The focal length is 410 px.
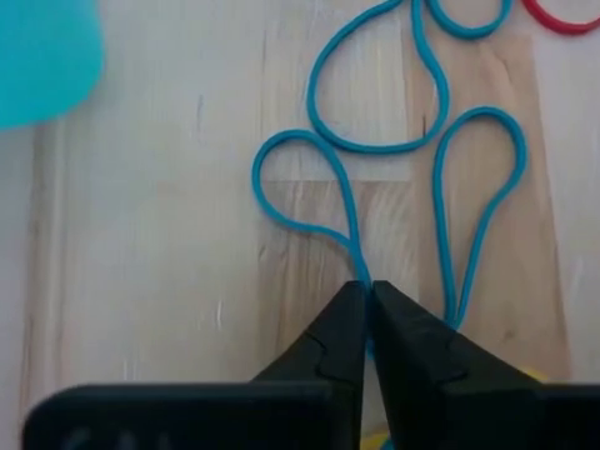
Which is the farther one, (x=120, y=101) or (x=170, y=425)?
(x=120, y=101)

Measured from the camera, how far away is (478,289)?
0.10 metres

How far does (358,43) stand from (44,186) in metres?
0.09

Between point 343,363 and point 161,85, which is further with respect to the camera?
point 161,85

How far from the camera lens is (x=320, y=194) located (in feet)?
0.34

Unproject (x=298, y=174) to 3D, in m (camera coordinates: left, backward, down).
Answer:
(0.000, -0.106, -0.013)

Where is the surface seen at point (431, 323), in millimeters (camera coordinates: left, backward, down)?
(-26, -78, 19)

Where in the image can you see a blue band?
(358,255)

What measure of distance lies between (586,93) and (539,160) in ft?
0.09

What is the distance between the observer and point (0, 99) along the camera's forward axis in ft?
0.33

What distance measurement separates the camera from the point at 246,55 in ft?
0.36

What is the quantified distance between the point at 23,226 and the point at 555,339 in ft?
0.45

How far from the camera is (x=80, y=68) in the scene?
4.06 inches

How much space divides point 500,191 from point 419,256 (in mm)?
30

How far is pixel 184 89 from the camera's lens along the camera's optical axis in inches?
4.25

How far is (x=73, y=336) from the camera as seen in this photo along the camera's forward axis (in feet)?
0.32

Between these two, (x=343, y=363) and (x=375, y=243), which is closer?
(x=343, y=363)

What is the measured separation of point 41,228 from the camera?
0.332 feet
